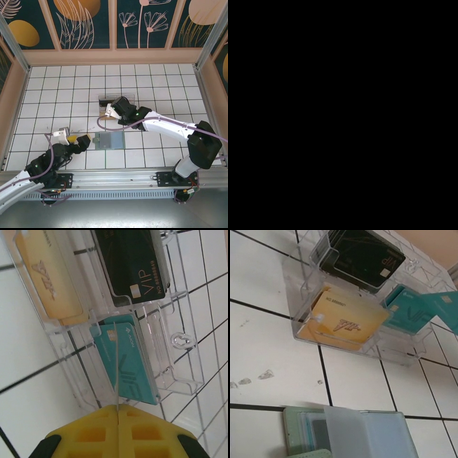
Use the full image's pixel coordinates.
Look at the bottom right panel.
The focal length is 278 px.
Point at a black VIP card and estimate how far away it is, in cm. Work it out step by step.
Location: (359, 254)
Edges: (342, 279), (374, 231)
Size in the image = sqrt((374 - 342)^2 + (279 - 231)^2) = 58 px
Real size ≈ 5.5 cm
Distance = focal length * real size / size in the image = 278 * 5.5 / 58 = 26.4 cm
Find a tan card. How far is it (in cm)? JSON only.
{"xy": [341, 321], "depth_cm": 28.9}
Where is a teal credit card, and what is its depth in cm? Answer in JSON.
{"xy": [455, 306], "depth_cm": 28.1}
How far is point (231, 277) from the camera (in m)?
0.260
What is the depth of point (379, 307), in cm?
29.9
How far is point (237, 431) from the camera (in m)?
0.192
